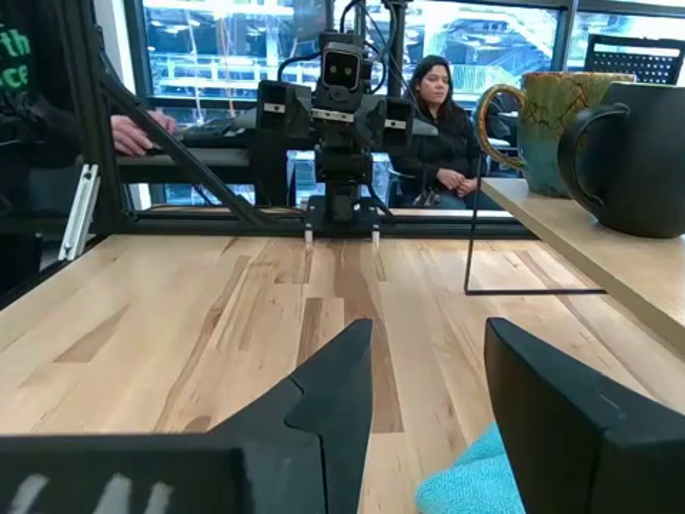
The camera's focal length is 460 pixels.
The dark mug at (637, 140) — how much sideways and how much up or down to line up? Tell me briefly.
0.158 meters to the right and 0.020 meters up.
If the hand keeps moving straight where it points, how far until the fingertips are level with the dark mug at (637, 140)? Tell me briefly.
0.228 meters forward.
